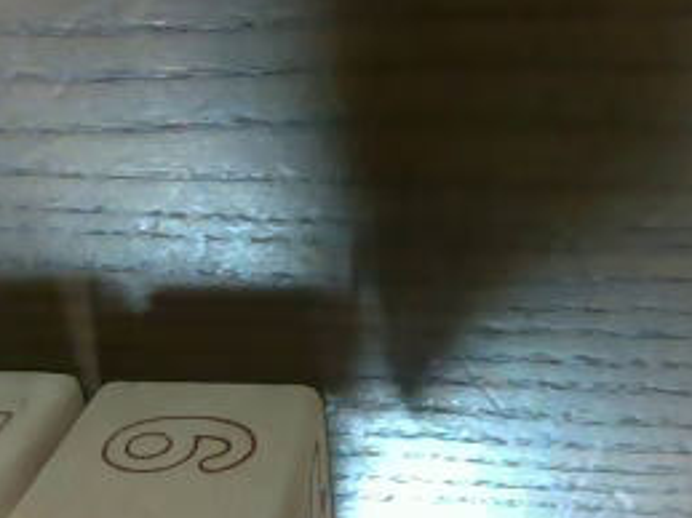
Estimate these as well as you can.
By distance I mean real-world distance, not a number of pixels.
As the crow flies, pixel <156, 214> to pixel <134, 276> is 1 centimetre.
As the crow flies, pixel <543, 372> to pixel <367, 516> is 3 centimetres.
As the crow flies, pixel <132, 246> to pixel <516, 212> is 5 centimetres.
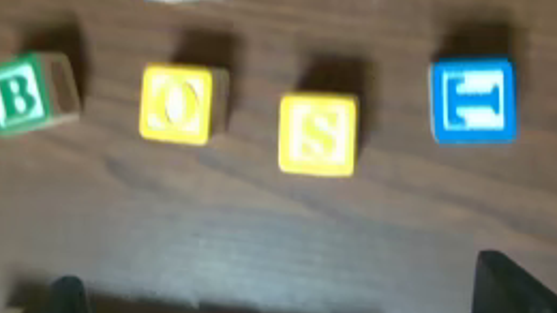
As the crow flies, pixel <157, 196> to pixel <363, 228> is 9 centimetres.
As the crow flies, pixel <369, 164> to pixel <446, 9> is 7 centimetres.
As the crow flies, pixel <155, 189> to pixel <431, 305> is 13 centimetres.
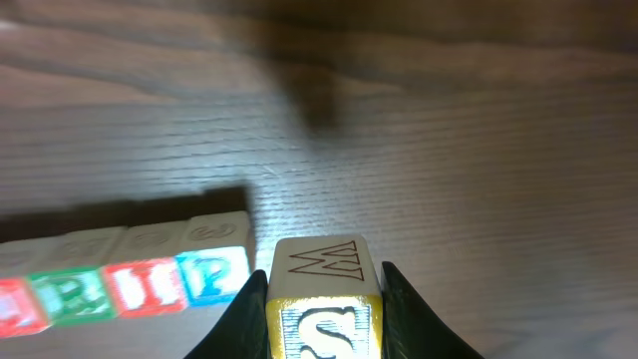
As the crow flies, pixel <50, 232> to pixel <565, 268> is 30 centimetres.
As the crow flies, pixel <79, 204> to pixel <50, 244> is 2 centimetres.
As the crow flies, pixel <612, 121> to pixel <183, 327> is 26 centimetres.
